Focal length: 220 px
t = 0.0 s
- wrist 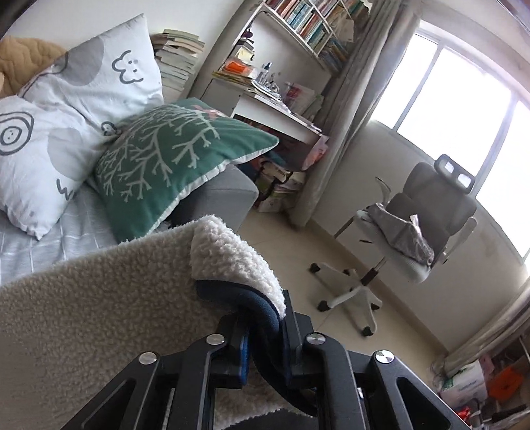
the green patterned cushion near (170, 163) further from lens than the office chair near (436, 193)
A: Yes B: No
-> B
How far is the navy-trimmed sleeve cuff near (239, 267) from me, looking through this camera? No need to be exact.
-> 4 in
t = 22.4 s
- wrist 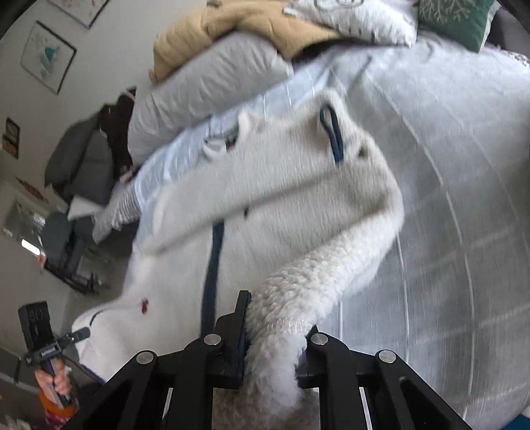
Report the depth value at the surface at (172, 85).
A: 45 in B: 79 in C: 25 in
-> C
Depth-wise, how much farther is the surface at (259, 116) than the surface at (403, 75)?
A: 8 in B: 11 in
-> A
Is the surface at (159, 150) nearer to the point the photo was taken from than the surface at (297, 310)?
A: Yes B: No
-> B
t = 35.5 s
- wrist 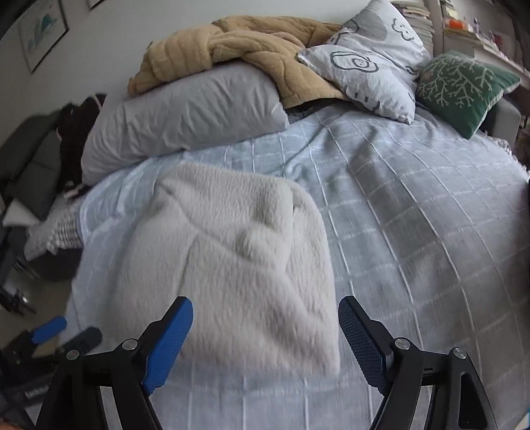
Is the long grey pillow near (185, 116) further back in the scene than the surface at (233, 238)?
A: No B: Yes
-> B
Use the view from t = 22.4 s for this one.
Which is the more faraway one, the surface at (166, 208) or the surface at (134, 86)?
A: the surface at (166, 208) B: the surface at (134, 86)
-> B
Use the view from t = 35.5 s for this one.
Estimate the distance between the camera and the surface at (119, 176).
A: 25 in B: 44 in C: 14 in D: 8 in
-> A
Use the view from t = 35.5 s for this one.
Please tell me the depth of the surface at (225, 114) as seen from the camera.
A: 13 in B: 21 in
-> B
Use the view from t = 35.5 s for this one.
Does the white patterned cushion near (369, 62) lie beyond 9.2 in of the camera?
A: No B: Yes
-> B
